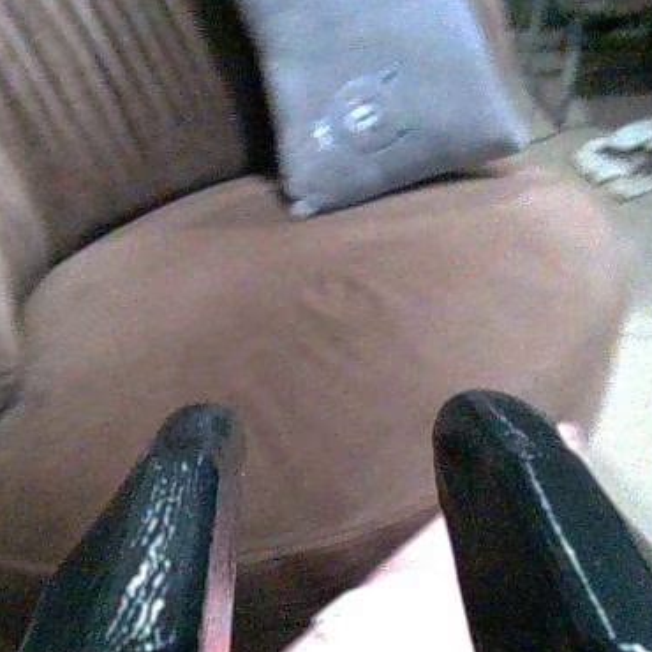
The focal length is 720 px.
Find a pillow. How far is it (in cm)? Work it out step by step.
Position in the image: (390, 99)
Edges: (265, 78), (475, 13)
Size in pixels = √((475 - 265)² + (78 - 13)²) = 220 px
Physical size ≈ 23.0 cm
Distance from the camera = focal length · physical size / size in pixels = 720 · 23.0 / 220 = 75.3 cm
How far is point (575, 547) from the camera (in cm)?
6.3
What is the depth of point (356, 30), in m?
0.707
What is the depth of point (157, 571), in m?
0.062
